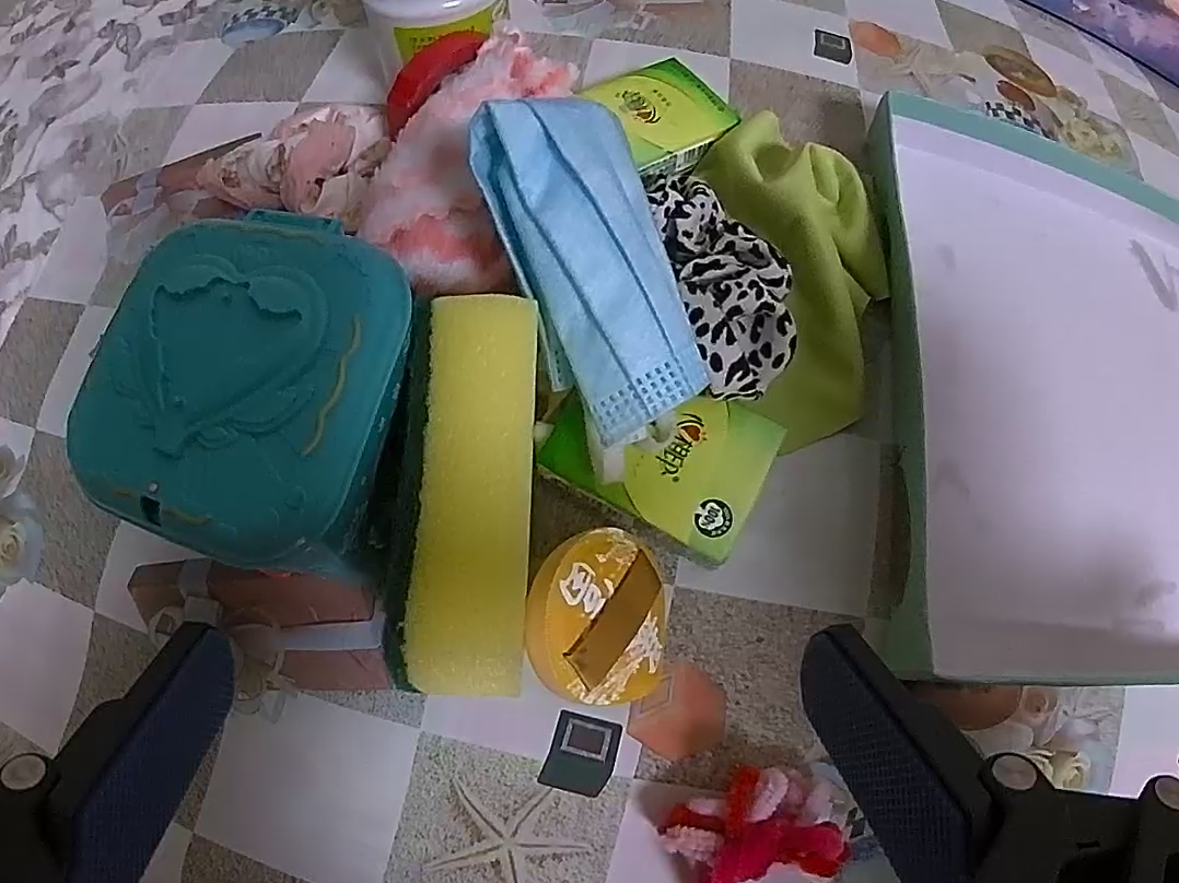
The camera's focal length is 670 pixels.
**If you swept your gaze across the photo from one side edge to the other, which edge, right or left, should you start from to reach the teal plastic case @ (233,387) as late as possible?
1: left
2: right**
2

**Which side of the leopard-print scrunchie is the inner side, facing the yellow sponge, in the image, right or left?
1: right
2: left**
2

**In pixel coordinates where y counts downward from the top row, which of the leopard-print scrunchie or the yellow sponge has the larger y value?
1: the yellow sponge
2: the leopard-print scrunchie**
1

